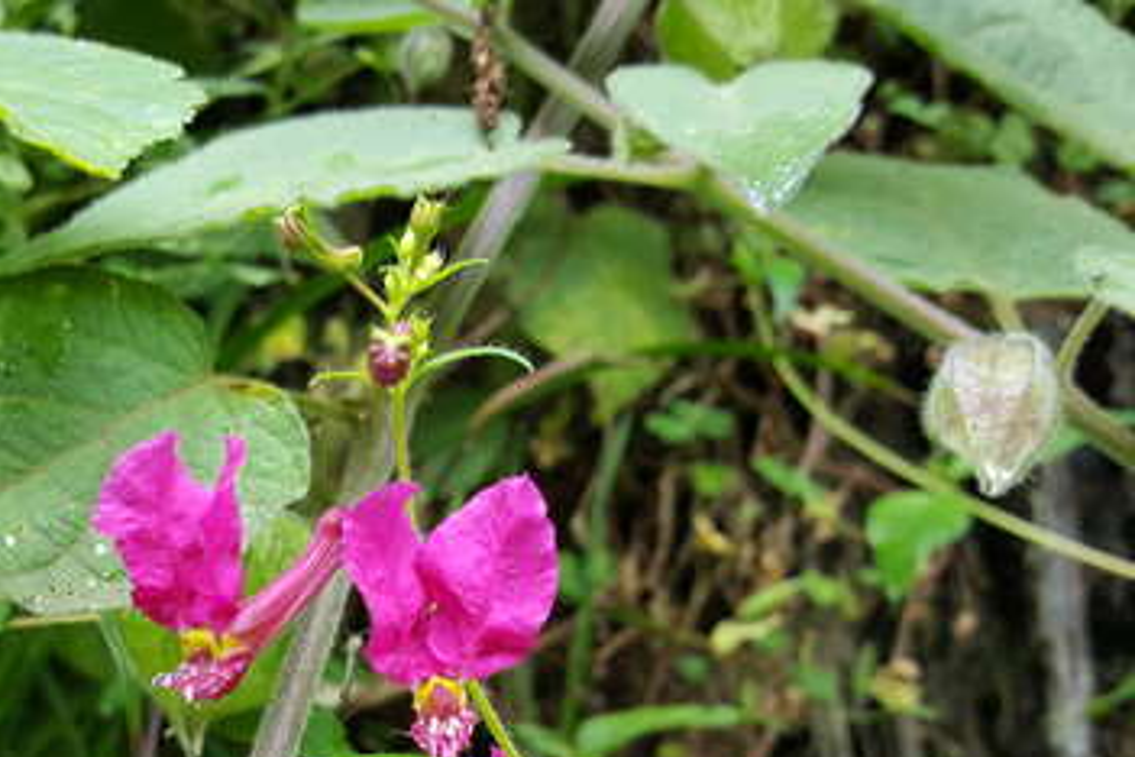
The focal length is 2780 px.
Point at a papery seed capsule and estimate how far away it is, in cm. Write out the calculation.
Location: (994, 405)
Endpoints: (984, 493), (1004, 334)
Size in pixels = √((1004 − 984)² + (493 − 334)²) = 160 px
Actual size ≈ 2.2 cm
Distance = focal length × actual size / size in pixels = 2780 × 2.2 / 160 = 38.2 cm
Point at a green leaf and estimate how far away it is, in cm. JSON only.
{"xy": [286, 179], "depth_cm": 37.9}
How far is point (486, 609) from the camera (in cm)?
29.5
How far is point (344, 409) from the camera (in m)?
0.387
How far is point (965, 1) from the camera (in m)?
0.431
